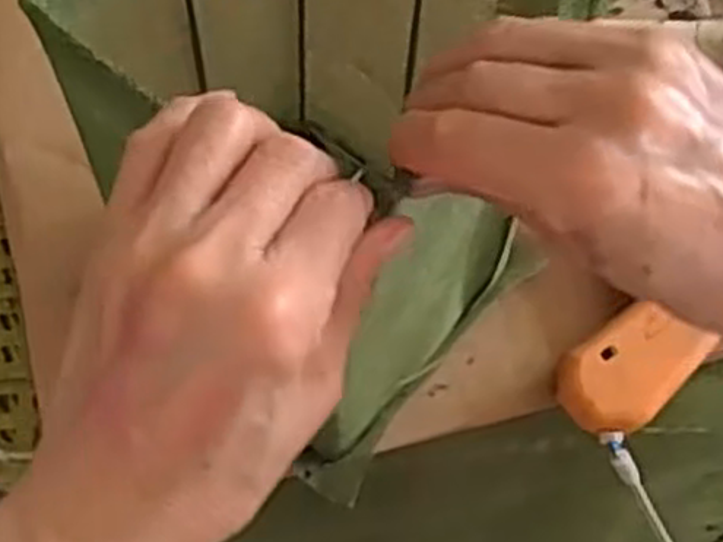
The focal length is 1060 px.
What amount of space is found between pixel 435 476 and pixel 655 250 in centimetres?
35.8

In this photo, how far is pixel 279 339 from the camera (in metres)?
0.25

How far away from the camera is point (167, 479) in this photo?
0.861 ft

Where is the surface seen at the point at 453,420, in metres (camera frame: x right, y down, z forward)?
(0.044, 0.072, 0.526)

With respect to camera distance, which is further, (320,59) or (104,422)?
(320,59)

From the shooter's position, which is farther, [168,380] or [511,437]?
[511,437]

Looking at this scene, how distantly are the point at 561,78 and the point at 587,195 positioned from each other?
3.3 centimetres

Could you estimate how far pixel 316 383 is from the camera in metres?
0.28

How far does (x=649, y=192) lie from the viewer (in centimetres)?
26.5

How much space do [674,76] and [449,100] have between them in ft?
0.19

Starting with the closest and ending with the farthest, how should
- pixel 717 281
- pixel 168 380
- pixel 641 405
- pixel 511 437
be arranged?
pixel 168 380
pixel 717 281
pixel 641 405
pixel 511 437

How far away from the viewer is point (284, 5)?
0.49m

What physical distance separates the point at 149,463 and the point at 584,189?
0.13 m

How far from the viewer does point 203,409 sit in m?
0.26

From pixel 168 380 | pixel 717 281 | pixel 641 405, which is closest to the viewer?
pixel 168 380

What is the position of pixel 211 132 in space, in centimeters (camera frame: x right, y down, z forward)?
(-3.9, -3.6, 27.1)

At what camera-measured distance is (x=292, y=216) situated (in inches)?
10.77

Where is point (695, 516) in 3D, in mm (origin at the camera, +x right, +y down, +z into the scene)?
(209, 153, 699)

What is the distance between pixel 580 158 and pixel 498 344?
29.4 cm

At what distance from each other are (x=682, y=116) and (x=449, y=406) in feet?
0.95

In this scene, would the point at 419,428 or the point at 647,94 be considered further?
the point at 419,428

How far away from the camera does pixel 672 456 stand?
0.67 meters

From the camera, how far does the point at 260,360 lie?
0.817 ft
